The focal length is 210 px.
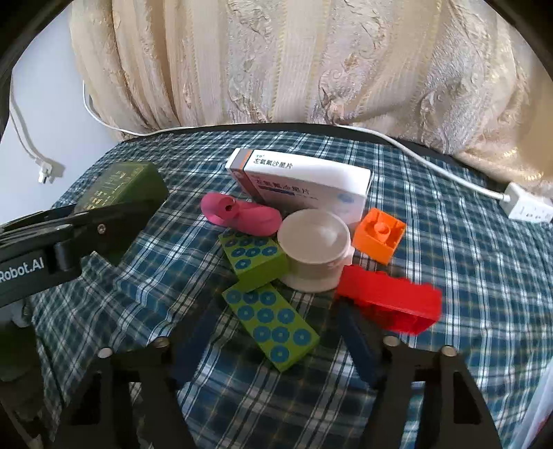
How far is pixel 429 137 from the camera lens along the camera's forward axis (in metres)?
0.226

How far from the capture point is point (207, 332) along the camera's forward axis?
9.0cm

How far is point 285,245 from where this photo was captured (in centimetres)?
13.9

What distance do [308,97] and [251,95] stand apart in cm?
10.9

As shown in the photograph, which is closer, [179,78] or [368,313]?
[368,313]

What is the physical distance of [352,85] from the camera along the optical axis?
0.239m

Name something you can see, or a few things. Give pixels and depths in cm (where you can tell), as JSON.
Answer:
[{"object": "white cup", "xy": [315, 249], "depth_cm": 13.5}, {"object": "pink tube-like toy", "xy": [242, 214], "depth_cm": 13.2}, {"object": "orange brick", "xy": [380, 235], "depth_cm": 13.8}, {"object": "red brick", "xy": [391, 304], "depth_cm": 9.2}, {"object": "white medicine box", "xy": [304, 183], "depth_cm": 13.4}, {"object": "power strip", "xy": [525, 204]}]

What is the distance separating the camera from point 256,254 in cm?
12.5

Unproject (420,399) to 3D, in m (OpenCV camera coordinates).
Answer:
(0.086, 0.094, 0.080)

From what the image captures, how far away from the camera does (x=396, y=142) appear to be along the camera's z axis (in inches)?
10.13

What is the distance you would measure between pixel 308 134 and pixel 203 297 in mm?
286

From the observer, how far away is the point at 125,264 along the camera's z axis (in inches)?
6.69

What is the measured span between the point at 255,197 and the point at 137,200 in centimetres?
9.8

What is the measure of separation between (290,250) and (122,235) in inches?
3.99

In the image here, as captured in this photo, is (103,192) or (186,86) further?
(186,86)

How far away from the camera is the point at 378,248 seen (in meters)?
0.137

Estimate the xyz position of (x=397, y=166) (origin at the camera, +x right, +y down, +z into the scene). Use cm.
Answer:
(15.5, -9.8, 23.2)

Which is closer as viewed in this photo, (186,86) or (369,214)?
(369,214)
